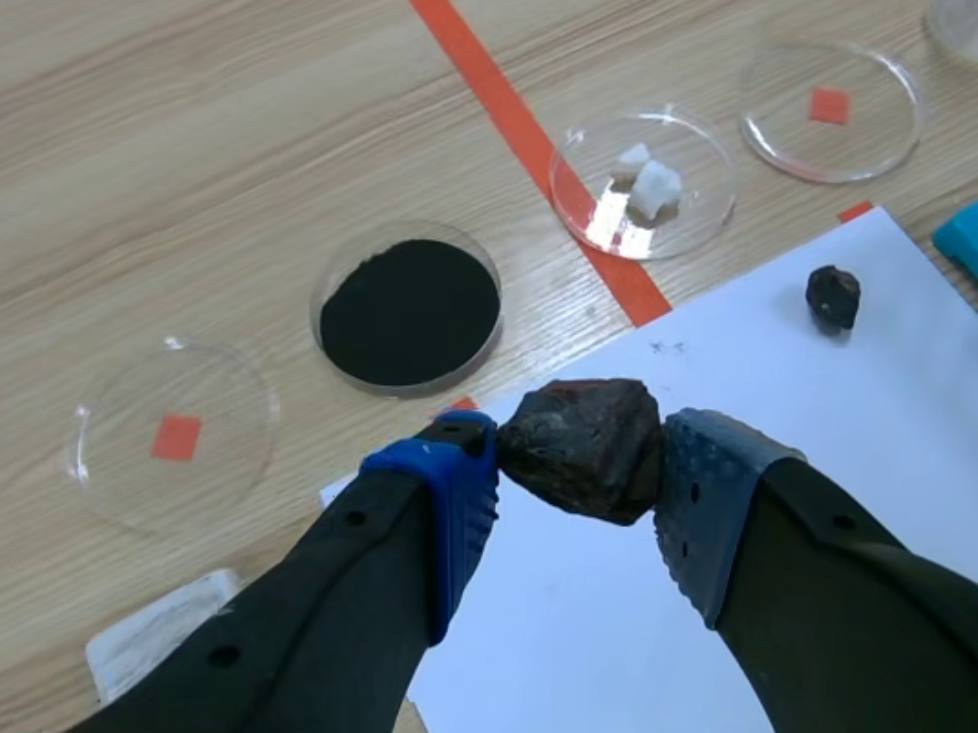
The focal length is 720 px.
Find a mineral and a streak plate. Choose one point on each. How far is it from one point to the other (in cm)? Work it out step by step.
Mineral: at (582, 445), depth ≈ 13.5 cm
Streak plate: at (154, 631), depth ≈ 27.8 cm
Offset in the image plane ≈ 16.9 cm
Depth offset = 27.8 - 13.5 = 14.3 cm
Total distance = sqrt(offset in the image plane^2 + depth offset^2) = sqrt(16.9^2 + 14.3^2) = 22.1 cm
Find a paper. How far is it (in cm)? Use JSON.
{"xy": [565, 686], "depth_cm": 27.3}
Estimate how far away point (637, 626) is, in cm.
28.0
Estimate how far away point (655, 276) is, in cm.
33.7
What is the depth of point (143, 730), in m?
0.067
